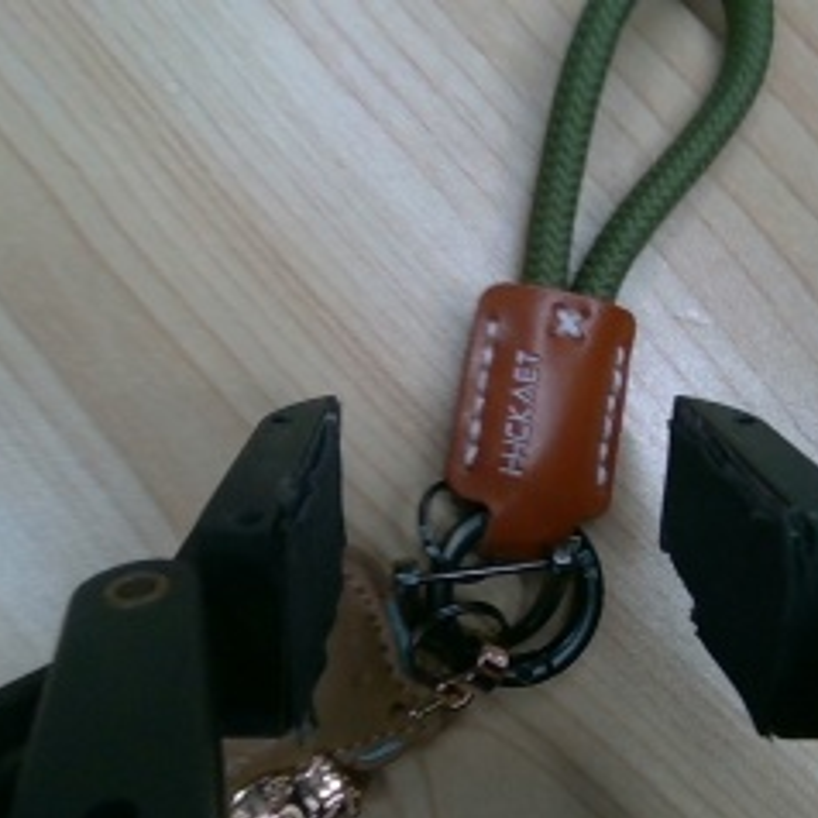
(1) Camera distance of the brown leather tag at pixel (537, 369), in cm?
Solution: 10.9 centimetres.
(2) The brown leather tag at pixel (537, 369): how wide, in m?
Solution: 0.025 metres.
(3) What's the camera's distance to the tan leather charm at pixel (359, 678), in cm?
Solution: 11.4 centimetres.
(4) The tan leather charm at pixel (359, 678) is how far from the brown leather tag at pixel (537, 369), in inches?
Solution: 2.1 inches.
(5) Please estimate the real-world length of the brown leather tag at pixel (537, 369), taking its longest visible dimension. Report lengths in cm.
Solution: 4.0 centimetres.
